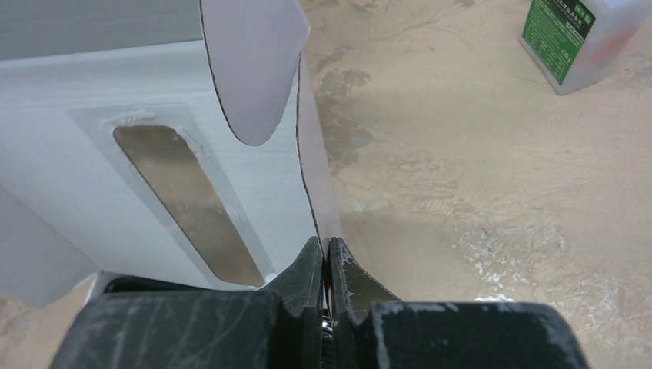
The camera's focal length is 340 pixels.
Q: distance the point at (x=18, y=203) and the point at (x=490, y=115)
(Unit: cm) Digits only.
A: 41.6
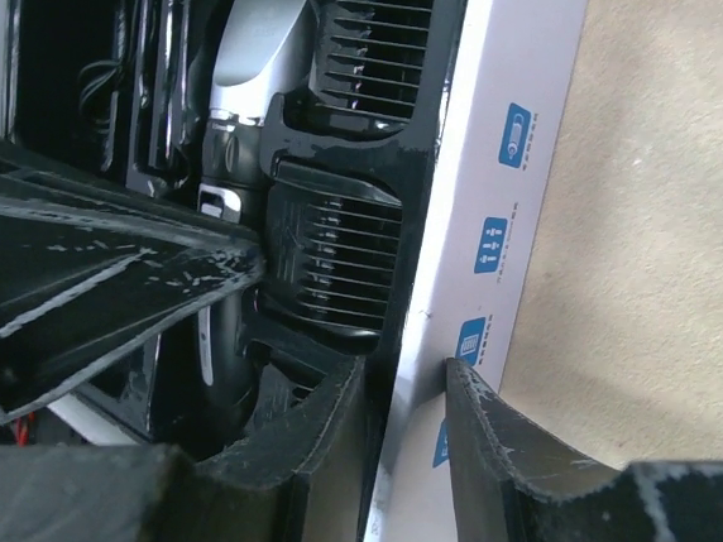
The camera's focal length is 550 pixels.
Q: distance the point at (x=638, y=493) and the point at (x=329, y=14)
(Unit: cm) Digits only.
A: 15.5
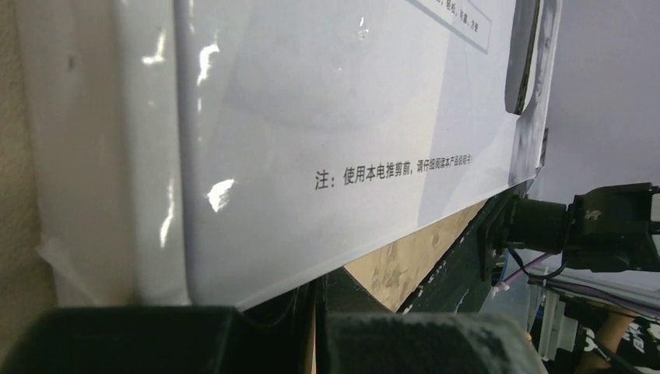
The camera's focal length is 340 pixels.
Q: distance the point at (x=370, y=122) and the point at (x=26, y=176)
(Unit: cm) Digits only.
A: 8.4
